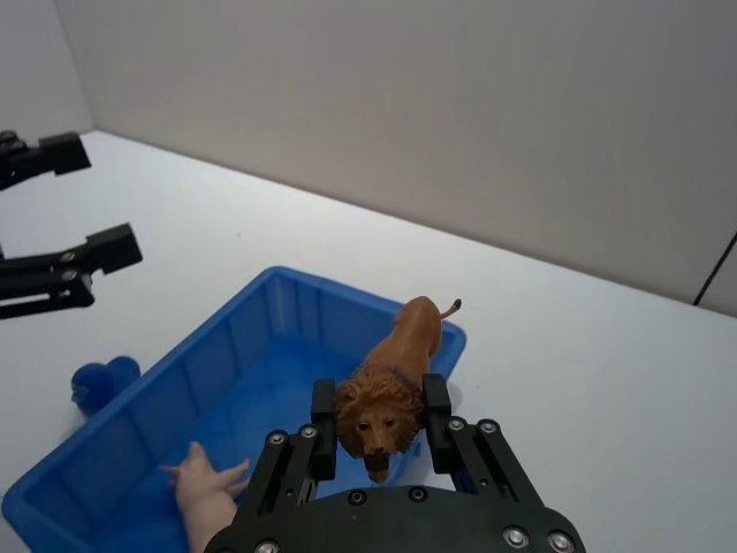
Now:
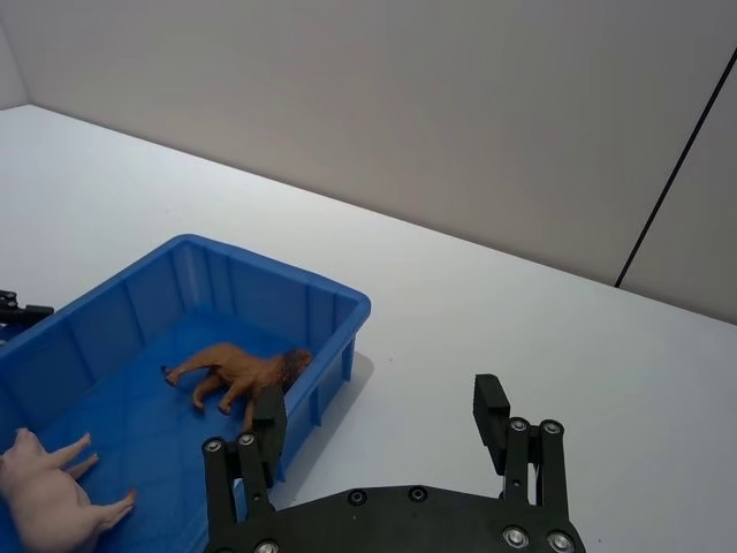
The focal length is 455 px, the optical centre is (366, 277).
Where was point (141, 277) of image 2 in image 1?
[239, 311]
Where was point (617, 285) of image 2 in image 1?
[696, 303]
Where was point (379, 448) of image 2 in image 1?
hidden
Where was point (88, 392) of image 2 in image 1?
[195, 422]
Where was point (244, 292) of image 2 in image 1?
[333, 321]
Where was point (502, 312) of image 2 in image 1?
[582, 335]
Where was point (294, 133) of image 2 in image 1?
[359, 155]
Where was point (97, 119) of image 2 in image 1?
[163, 144]
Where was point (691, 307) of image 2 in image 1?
out of view
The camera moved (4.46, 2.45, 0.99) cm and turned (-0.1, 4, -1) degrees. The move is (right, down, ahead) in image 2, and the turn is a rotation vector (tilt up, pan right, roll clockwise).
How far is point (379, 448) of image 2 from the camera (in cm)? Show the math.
Match in image 1: hidden, so can't triangulate
Depth by eye ≈ 31.3 cm
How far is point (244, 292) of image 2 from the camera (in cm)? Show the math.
Match in image 1: (333, 321)
Lens distortion: small
Without the rotation = (333, 321) rotated by (0.1, -4, 1) degrees = (300, 320)
Shift in x = 300 − 244 = 56 px
Pixels from centre = 300 − 366 = -66 px
Depth = (focal length × move right − pixels from centre × move ahead) / shift = (455 × 4.46 − (-66) × 0.99) / 56 = (2029.3 − (-65.34)) / 56 = 2094.64 / 56 = 37.4 cm
